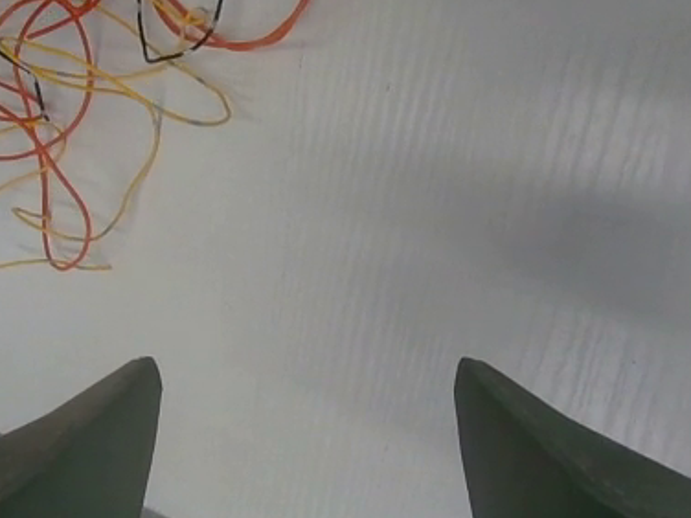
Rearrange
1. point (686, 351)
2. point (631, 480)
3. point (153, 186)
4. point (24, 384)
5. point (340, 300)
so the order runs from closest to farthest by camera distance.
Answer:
point (631, 480), point (686, 351), point (340, 300), point (153, 186), point (24, 384)

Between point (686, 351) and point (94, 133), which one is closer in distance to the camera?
point (686, 351)

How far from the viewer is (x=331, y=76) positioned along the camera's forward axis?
250mm

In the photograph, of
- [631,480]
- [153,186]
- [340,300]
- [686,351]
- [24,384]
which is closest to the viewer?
[631,480]

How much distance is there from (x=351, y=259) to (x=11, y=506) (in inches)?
7.35

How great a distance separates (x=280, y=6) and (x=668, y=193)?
143 mm

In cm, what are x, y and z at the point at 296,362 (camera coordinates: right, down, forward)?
(-1.9, 3.9, 27.1)

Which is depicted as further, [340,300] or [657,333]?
[340,300]

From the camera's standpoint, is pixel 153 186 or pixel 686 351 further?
pixel 153 186

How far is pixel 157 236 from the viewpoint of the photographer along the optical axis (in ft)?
0.96

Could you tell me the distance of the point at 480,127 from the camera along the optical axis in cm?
23.1

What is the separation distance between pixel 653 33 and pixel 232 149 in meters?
0.15

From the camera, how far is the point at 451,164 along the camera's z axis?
23.6 centimetres

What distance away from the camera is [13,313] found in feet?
1.10

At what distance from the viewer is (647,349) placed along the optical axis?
0.22 m

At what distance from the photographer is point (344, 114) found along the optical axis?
25.0 cm

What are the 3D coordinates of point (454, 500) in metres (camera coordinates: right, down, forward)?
(0.038, 0.085, 0.251)

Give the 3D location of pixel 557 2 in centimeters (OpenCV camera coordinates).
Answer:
(6.2, -7.5, 21.7)

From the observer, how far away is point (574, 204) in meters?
0.22

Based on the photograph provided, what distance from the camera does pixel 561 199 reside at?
0.22m

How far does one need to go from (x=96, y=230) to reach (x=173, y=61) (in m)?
0.08

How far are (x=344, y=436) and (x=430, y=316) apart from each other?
5.9 cm

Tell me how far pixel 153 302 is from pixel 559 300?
0.16 meters
